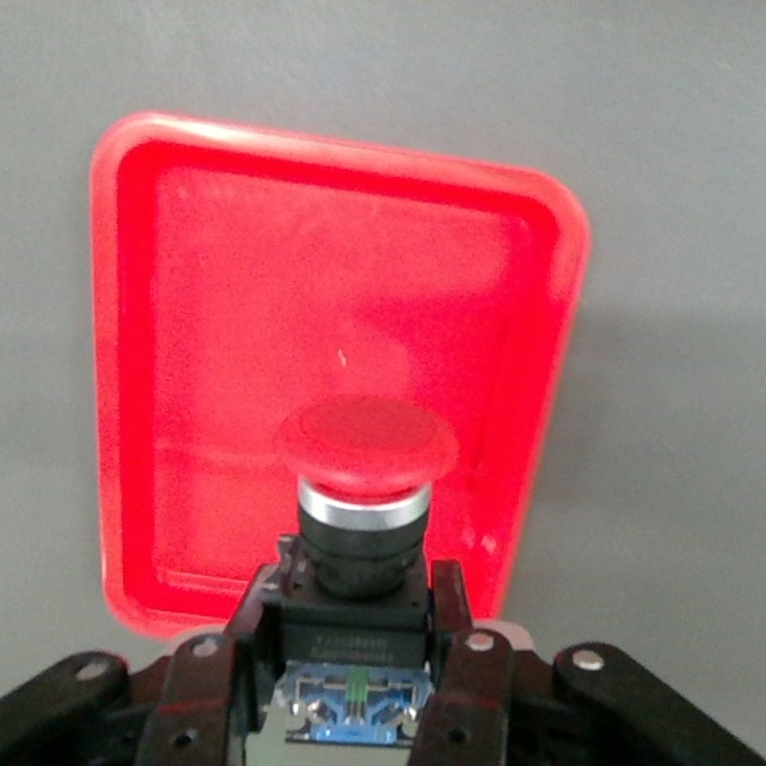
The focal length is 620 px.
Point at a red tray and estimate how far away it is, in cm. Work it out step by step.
Location: (278, 272)
Edge pixels: (97, 376), (558, 365)
Span in the image = sqrt((558 - 97)^2 + (376 - 365)^2) = 461 px
Physical span: about 27.0 cm
Depth = focal length * physical span / span in the image = 620 * 27.0 / 461 = 36.3 cm
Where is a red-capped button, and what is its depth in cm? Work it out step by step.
Location: (359, 447)
Edge pixels: (278, 450), (457, 450)
Span in the image = 457 - 278 = 179 px
Physical span: about 3.9 cm
Depth = focal length * physical span / span in the image = 620 * 3.9 / 179 = 13.5 cm
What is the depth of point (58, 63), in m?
0.328
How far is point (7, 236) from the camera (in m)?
0.360
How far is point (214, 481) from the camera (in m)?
0.414
